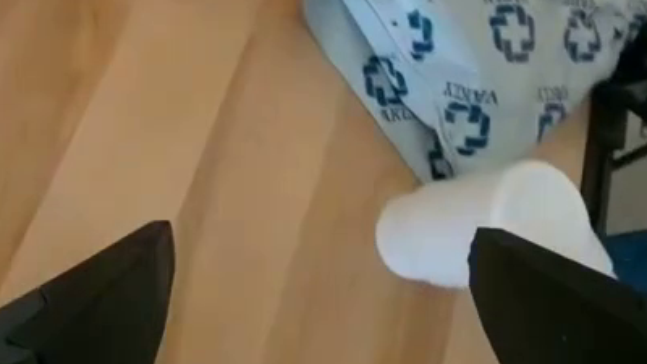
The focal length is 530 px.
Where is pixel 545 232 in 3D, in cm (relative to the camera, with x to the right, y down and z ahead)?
(6.7, 1.5, 16.7)

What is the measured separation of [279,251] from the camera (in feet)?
0.66

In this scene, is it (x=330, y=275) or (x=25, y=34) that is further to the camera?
(x=330, y=275)

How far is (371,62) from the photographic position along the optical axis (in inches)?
8.98

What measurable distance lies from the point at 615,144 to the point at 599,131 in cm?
1.1

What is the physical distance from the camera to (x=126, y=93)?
18.2cm

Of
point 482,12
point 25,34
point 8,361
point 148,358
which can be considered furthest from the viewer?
point 482,12

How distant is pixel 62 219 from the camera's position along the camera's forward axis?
6.57 inches

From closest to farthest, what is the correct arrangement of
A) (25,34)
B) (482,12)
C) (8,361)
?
1. (8,361)
2. (25,34)
3. (482,12)

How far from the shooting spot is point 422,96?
22.3cm

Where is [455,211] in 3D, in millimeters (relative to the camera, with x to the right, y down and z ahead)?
(43, 9, 177)

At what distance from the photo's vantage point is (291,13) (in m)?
0.22

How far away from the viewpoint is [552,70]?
0.744 feet

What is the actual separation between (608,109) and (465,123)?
0.12 meters

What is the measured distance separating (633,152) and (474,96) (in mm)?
137

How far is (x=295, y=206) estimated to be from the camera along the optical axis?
0.21 m

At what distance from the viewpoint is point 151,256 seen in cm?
8.8

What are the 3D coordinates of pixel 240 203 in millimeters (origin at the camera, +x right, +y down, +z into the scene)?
(-32, 8, 196)

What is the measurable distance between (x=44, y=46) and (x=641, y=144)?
29.5cm

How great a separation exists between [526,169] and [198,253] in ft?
0.37

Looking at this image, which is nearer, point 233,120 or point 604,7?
point 233,120

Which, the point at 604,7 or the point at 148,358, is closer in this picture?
the point at 148,358
